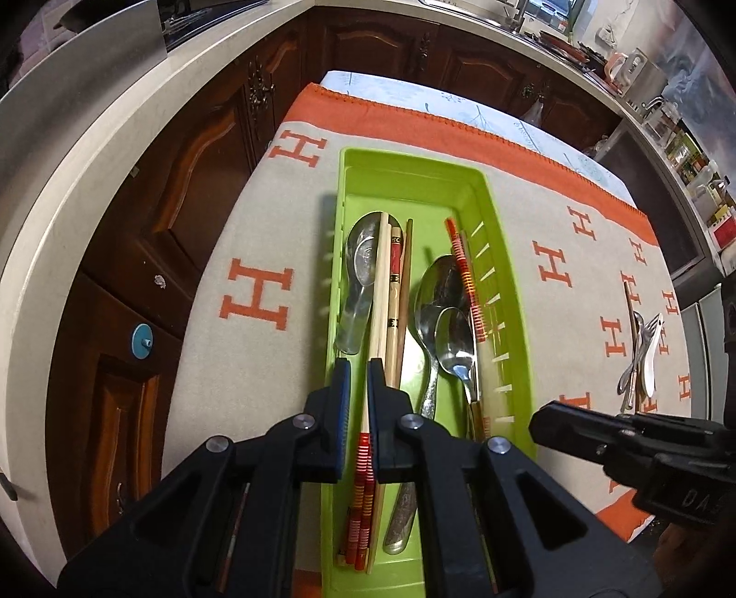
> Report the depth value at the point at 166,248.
Roughly 0.257 m.
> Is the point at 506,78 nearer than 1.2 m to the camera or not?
Yes.
